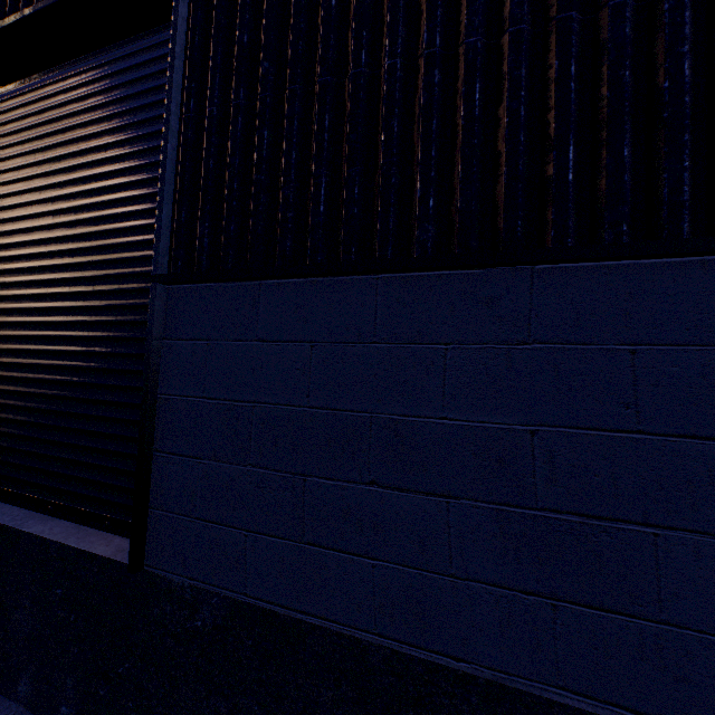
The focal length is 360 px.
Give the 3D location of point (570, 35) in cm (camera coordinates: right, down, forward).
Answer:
(79, -120, 133)

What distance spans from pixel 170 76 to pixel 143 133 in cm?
58

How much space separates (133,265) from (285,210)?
1.28 metres

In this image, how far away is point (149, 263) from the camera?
2.29m

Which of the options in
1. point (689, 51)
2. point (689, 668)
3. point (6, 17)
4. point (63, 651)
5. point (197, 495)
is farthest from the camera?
point (6, 17)

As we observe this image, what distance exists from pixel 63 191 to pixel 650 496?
3.84 meters

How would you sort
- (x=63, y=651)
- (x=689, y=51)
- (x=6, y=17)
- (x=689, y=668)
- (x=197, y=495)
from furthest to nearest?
(x=6, y=17) > (x=63, y=651) > (x=197, y=495) > (x=689, y=51) > (x=689, y=668)

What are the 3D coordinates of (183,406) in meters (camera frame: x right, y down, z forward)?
(-0.90, 0.25, 1.85)

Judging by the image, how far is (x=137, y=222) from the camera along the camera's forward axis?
2.35 meters

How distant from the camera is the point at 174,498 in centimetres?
183

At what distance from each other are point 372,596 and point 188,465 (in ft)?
3.53

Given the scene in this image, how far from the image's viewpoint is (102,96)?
2.55m

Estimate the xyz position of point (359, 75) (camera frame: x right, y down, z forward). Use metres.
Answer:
(0.01, -1.28, 1.62)

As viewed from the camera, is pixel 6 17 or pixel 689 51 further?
pixel 6 17

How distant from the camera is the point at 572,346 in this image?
126 centimetres

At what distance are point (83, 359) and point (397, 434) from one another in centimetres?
228

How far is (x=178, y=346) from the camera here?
1887 millimetres

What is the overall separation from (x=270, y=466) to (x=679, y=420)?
5.07 ft

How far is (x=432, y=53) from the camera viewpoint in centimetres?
151

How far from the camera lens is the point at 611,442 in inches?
47.4

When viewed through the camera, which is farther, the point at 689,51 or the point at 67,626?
the point at 67,626

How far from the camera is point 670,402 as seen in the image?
1155 mm

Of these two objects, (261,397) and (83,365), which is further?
(83,365)
